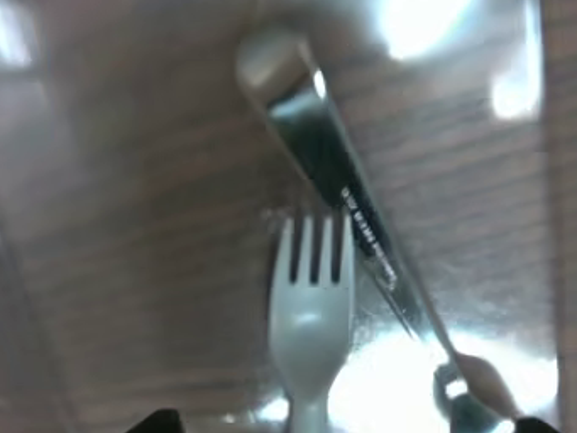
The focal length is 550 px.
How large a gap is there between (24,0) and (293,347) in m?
0.119

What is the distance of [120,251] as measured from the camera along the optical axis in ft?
0.551

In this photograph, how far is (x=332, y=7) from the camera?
144 mm

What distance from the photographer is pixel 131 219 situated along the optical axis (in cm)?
16.5

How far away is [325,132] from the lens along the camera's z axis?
153 mm

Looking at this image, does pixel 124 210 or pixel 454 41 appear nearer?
pixel 454 41

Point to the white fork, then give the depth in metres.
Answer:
(308, 334), 0.168 metres

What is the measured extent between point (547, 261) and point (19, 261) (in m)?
0.158

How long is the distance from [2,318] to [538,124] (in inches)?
6.69

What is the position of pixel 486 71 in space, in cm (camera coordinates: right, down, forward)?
(5.4, -3.9, 14.5)

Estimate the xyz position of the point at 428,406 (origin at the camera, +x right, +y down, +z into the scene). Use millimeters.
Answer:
(47, 64, 177)

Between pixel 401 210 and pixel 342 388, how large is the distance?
63 mm

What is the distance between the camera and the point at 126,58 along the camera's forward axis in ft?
0.497

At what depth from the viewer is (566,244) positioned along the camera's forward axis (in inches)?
6.19

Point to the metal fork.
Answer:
(366, 257)

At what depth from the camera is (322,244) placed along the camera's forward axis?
0.532 feet

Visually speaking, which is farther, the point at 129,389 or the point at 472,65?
the point at 129,389

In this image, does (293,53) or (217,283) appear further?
(217,283)

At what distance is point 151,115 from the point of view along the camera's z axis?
15.5 cm
